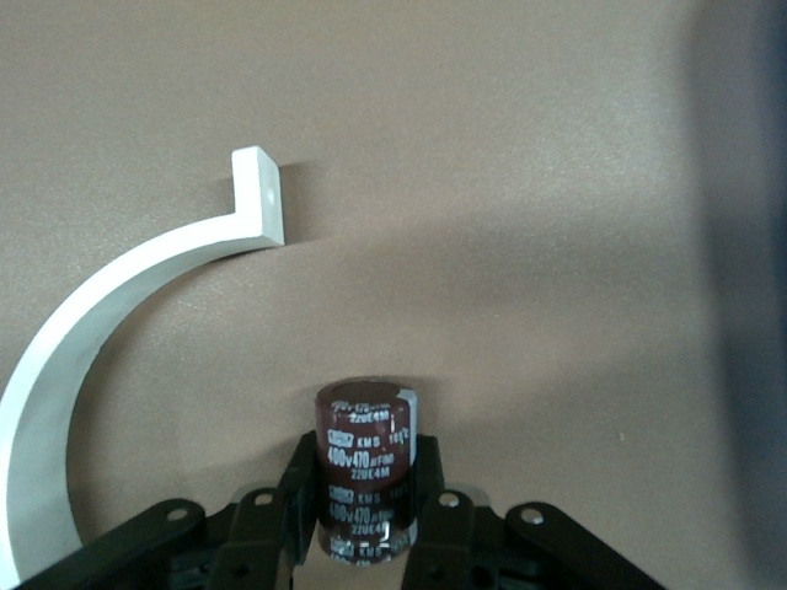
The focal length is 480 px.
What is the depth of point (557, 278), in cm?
15.8
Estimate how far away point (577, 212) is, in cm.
15.7
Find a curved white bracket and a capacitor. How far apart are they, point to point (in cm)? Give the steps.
Curved white bracket: at (39, 534), depth ≈ 14.3 cm
Capacitor: at (367, 417), depth ≈ 12.7 cm
Offset across the image ≈ 10.7 cm
Depth offset = 14.3 - 12.7 = 1.6 cm
Straight-line distance = sqrt(offset across the image^2 + depth offset^2) = sqrt(10.7^2 + 1.6^2) = 10.8 cm
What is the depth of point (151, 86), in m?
0.149
